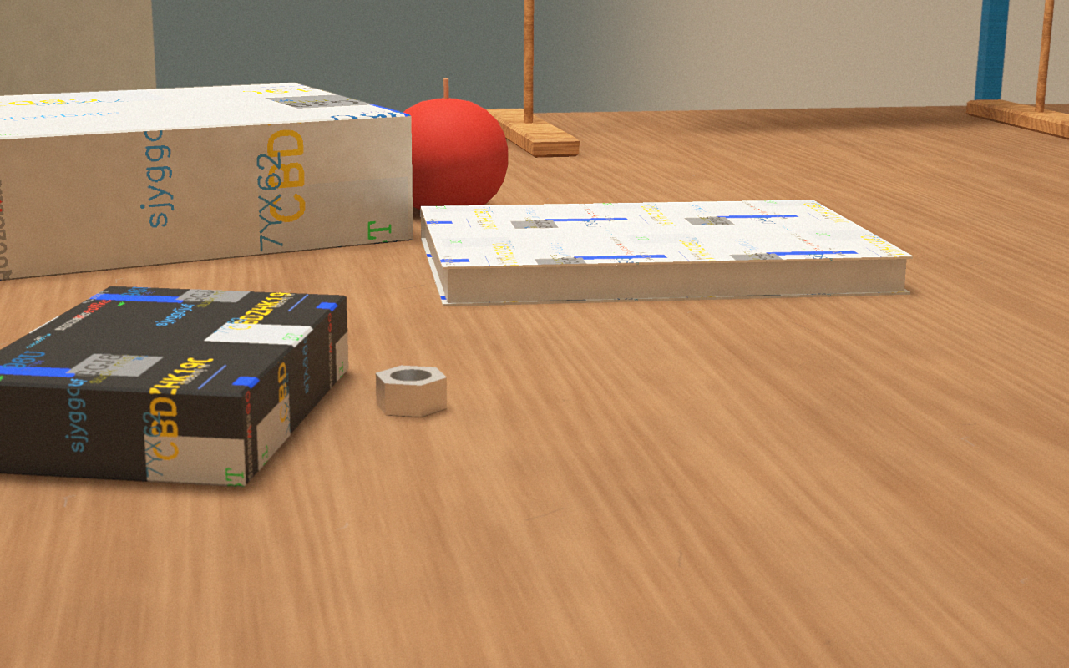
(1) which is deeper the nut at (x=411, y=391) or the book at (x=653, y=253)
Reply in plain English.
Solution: That's the book.
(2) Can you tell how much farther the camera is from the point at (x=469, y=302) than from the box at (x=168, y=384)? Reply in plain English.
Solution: 19.0 centimeters farther.
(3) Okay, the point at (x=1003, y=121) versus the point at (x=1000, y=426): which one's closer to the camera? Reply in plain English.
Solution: That would be the point at (x=1000, y=426).
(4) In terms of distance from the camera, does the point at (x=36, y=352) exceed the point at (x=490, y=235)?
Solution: No
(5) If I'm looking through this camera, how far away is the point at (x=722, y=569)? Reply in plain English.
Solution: Maybe 35.0 centimeters.
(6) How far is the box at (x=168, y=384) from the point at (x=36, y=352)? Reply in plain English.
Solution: ~5.2 centimeters
